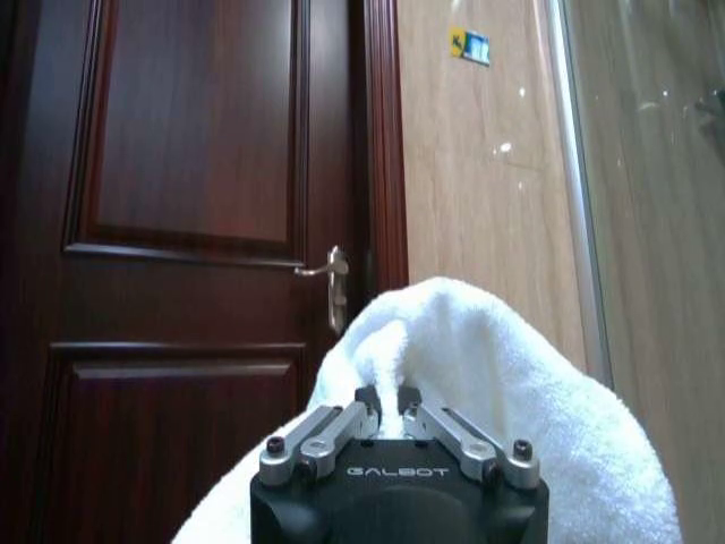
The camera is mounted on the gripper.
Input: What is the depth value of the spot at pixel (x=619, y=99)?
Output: It's roughly 1152 mm from the lens.
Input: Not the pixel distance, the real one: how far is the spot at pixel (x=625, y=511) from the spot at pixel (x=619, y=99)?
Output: ~1309 mm
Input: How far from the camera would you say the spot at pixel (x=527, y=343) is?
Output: Roughly 204 mm.
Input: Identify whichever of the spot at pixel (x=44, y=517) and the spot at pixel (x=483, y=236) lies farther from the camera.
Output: The spot at pixel (x=483, y=236) is more distant.
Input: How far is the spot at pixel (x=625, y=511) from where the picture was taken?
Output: About 155 mm.
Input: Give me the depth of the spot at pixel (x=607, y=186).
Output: Its depth is about 1046 mm.
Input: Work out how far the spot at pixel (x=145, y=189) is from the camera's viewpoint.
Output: Close to 743 mm.
